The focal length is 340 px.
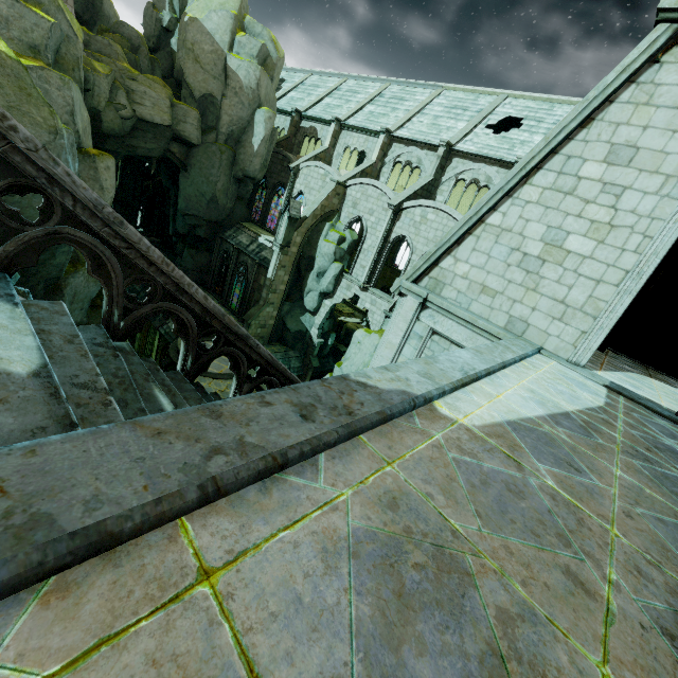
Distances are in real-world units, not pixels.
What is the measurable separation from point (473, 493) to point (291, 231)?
26.0 metres

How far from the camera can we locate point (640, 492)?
301 cm

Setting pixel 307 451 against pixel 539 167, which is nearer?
pixel 307 451

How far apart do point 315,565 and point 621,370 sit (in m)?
10.9

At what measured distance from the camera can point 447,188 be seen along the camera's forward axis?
25.8 meters

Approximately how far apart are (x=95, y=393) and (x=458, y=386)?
10.3ft

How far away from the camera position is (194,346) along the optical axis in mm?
4207

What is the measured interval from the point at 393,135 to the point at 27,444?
32702mm

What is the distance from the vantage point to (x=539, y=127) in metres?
24.0

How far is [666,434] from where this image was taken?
5.00 metres

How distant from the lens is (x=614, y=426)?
446cm

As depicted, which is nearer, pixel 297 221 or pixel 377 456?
pixel 377 456

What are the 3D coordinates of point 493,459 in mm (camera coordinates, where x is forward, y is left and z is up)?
(2600, -1182, -922)

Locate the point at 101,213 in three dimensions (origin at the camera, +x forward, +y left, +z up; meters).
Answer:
(2.78, 1.95, 1.03)

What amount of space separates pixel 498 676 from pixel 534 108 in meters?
33.3

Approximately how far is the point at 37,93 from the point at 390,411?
473 inches

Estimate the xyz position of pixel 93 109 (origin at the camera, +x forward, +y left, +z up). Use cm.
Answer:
(1981, 1433, 1340)

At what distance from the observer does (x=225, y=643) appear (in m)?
1.05

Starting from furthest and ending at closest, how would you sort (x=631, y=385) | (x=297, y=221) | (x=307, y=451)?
(x=297, y=221), (x=631, y=385), (x=307, y=451)

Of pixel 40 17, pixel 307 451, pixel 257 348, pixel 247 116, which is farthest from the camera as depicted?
pixel 247 116

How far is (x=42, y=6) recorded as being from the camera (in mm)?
13836

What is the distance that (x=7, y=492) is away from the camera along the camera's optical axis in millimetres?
1124

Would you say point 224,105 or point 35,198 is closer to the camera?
point 35,198
